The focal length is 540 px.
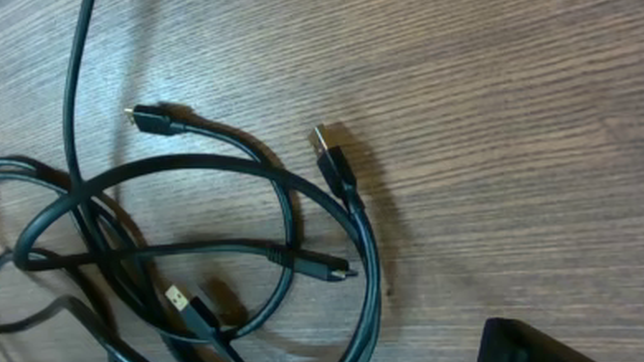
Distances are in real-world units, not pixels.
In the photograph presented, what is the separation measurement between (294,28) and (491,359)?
0.17 meters

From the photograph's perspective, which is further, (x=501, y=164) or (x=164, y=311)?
(x=164, y=311)

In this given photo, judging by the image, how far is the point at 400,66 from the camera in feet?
0.74

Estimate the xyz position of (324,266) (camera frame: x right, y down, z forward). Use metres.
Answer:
(0.000, 0.038, 0.243)

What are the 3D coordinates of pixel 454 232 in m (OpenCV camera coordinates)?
(0.053, 0.021, 0.233)

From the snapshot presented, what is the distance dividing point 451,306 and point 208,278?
4.61 inches

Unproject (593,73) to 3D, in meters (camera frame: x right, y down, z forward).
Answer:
(0.095, -0.039, 0.206)

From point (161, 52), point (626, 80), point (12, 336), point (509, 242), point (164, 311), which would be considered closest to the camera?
point (626, 80)

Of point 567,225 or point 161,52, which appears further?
point 161,52

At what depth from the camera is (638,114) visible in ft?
0.67

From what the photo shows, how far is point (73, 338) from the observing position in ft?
1.03

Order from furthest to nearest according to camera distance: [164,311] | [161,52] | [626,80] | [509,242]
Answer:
[164,311], [161,52], [509,242], [626,80]

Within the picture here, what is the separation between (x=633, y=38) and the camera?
0.657 ft

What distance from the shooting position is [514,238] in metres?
0.23

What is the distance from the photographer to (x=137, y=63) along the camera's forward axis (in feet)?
0.86

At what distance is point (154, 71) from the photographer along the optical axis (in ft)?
0.85

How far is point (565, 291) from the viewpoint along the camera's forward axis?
22.5cm

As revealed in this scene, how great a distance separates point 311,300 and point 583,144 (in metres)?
0.13

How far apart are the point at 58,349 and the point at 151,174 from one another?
0.14 m

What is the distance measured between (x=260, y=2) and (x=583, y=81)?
0.13 metres

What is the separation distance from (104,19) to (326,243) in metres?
0.16

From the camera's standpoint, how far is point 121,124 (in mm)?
273

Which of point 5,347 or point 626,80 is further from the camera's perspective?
point 5,347
